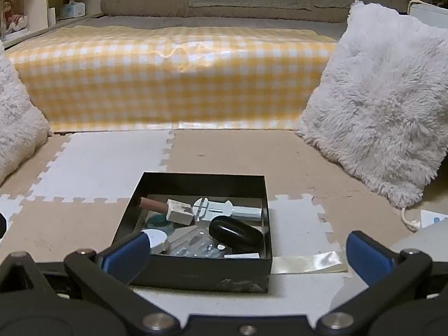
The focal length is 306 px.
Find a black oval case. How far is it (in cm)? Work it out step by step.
Location: (235, 233)
Edges: (231, 248), (243, 222)
Apparent size = √((243 - 231)² + (248 - 222)²) = 29 px
Physical size ≈ 4.0 cm
Depth = focal length · physical size / apparent size = 306 · 4.0 / 29 = 42.2 cm
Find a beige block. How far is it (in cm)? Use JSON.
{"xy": [174, 210], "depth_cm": 44.7}
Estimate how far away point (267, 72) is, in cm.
69.6
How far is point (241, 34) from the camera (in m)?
0.823
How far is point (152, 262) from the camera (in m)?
0.333
